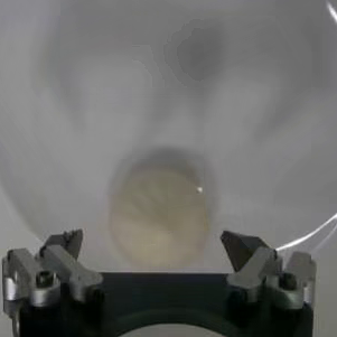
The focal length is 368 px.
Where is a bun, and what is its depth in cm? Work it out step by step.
Pixel: (161, 216)
Endpoints: (157, 265), (162, 161)
Size in pixels = √((162 − 157)² + (265 − 161)²) = 104 px
Physical size ≈ 8.9 cm
Distance = focal length × physical size / size in pixels = 368 × 8.9 / 104 = 31.5 cm
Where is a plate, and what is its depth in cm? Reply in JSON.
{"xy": [244, 90], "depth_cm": 29.8}
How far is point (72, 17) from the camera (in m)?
0.28
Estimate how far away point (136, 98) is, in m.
0.30
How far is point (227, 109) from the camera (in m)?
0.30
